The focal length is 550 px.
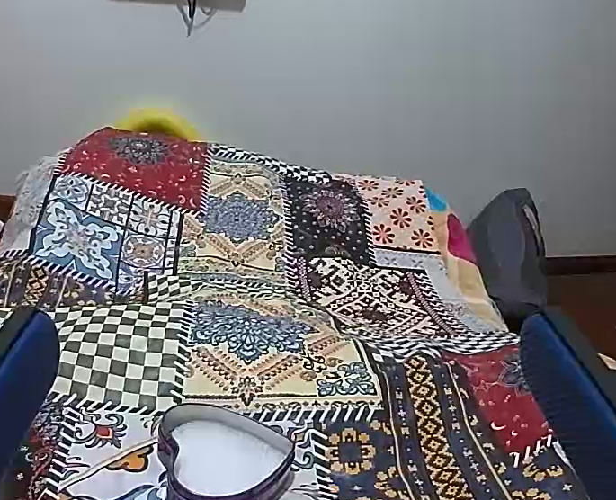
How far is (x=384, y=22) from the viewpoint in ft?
5.152

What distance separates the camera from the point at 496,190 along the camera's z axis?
6.211 ft

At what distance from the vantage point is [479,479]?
0.404m

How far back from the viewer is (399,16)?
1.567m

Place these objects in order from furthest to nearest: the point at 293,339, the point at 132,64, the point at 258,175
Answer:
the point at 132,64 → the point at 258,175 → the point at 293,339

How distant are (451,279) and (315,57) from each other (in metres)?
0.928

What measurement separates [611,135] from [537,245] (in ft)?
1.949

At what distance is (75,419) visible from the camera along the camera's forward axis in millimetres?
406

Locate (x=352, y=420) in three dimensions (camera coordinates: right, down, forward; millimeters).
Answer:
(38, 146, 455)

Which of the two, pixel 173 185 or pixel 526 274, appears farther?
pixel 526 274

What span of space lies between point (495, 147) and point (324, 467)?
161.4 cm

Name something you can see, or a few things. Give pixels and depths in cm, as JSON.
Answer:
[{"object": "patchwork bedspread", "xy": [199, 296], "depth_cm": 60.6}, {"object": "purple heart-shaped box", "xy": [230, 471], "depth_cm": 37.2}]

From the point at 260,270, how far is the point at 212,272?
77 mm

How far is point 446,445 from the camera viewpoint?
45.7cm

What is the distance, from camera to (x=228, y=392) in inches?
18.26

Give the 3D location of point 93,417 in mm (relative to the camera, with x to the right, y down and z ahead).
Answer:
(-170, 142, 413)

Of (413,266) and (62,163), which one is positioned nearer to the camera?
(62,163)

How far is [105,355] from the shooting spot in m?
0.465
